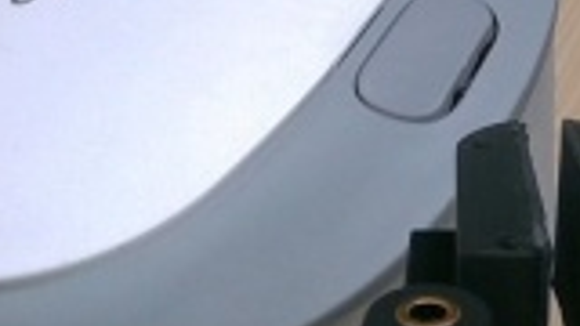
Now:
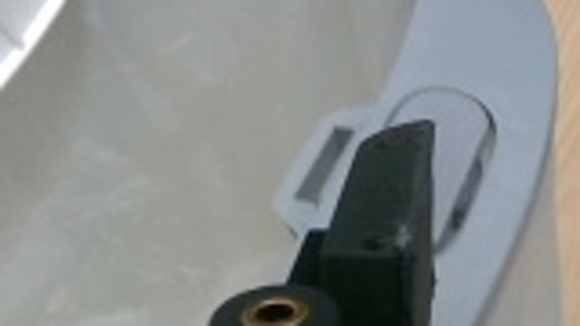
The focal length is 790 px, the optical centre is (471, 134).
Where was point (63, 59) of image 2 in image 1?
out of view
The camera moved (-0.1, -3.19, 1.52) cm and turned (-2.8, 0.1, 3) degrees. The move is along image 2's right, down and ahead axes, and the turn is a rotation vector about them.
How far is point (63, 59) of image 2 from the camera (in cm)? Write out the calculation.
Same point in image 1: out of view, so can't triangulate
Depth ≈ 24.7 cm
